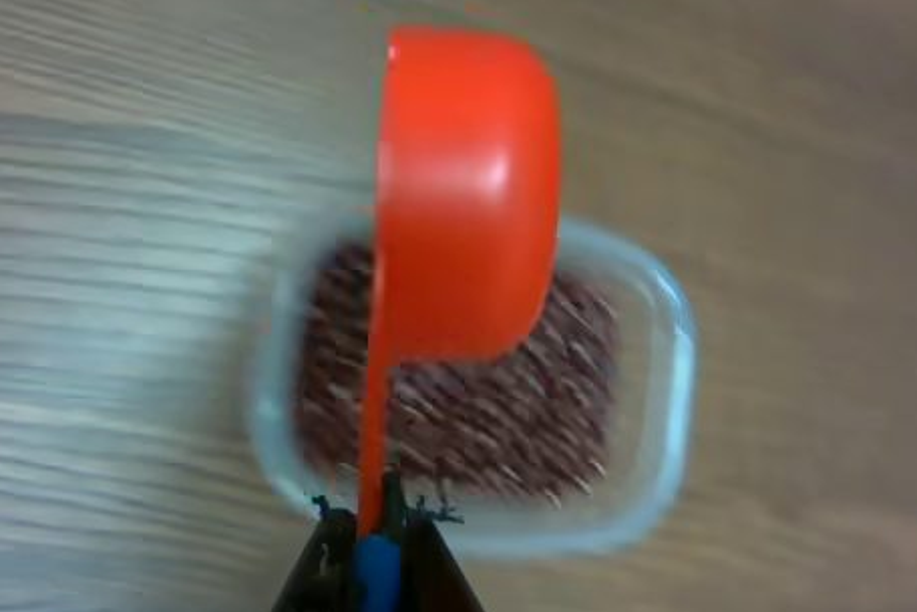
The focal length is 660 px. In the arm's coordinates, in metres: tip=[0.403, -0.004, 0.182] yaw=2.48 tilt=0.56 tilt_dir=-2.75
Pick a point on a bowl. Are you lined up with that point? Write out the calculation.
Bowl: at (513, 528)
Where the gripper would land: (285, 435)
Offset right in the image ≈ 0.083 m
Offset up in the image ≈ -0.037 m
Image right, in the arm's axes = (cos(yaw), sin(yaw)) = (cos(2.48), sin(2.48)) = (-0.789, 0.614)
Image up, in the arm's axes = (-sin(yaw), cos(yaw)) = (-0.614, -0.789)
Move = offset right * image right + offset up * image up = 0.083 * (-0.789, 0.614) + (-0.037) * (-0.614, -0.789) = (-0.043, 0.080) m
New position = tip + move = (0.403, -0.004) + (-0.043, 0.080) = (0.360, 0.076) m
Length of the move = sqrt((-0.043)^2 + 0.080^2) = 0.091 m
Lined up (within 0.02 m)? 0.091 >= 0.02, so no
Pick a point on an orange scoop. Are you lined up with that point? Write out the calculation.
Orange scoop: at (469, 147)
Where the gripper would land: (285, 435)
Offset right in the image ≈ 0.011 m
Offset up in the image ≈ 0.059 m
Image right, in the arm's axes = (cos(yaw), sin(yaw)) = (cos(2.48), sin(2.48)) = (-0.789, 0.614)
Image up, in the arm's axes = (-sin(yaw), cos(yaw)) = (-0.614, -0.789)
Move = offset right * image right + offset up * image up = 0.011 * (-0.789, 0.614) + 0.059 * (-0.614, -0.789) = (-0.045, -0.040) m
New position = tip + move = (0.403, -0.004) + (-0.045, -0.040) = (0.358, -0.044) m
Length of the move = sqrt((-0.045)^2 + (-0.040)^2) = 0.060 m
Lined up (within 0.02 m)? 0.060 >= 0.02, so no
